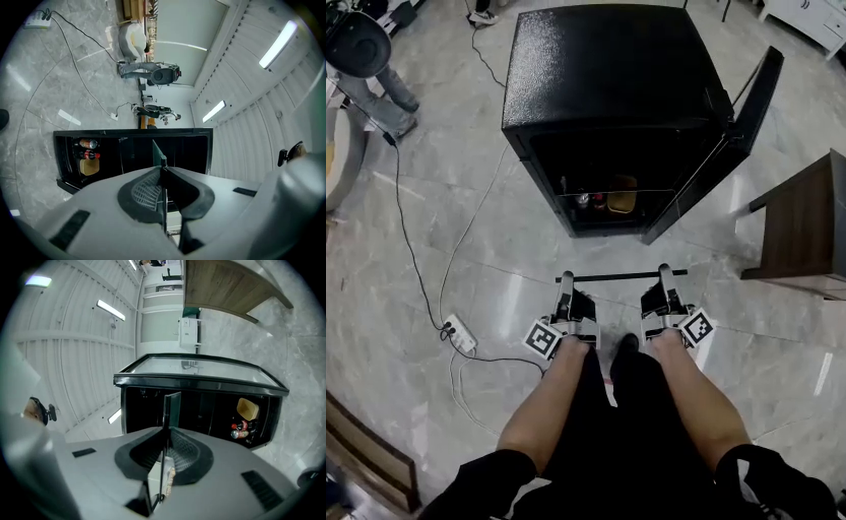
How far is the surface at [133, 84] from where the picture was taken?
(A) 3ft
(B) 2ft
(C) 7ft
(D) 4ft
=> (C) 7ft
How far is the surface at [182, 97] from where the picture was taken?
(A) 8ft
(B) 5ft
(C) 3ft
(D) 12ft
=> (D) 12ft
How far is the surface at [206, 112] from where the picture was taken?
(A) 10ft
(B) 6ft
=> (A) 10ft
